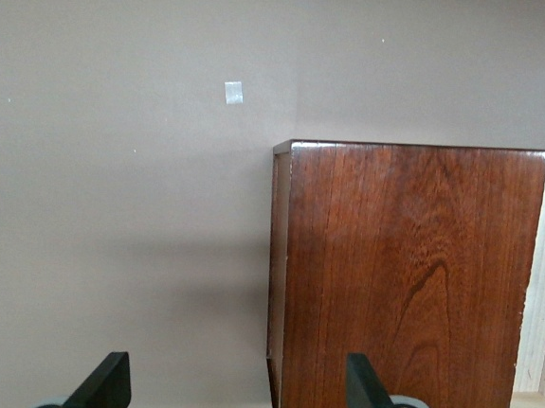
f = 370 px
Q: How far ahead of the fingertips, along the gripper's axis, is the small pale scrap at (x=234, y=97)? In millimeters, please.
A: 391 millimeters
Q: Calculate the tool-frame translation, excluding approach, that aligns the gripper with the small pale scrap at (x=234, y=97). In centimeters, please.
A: 3.0 centimeters to the left; 21.4 centimeters up
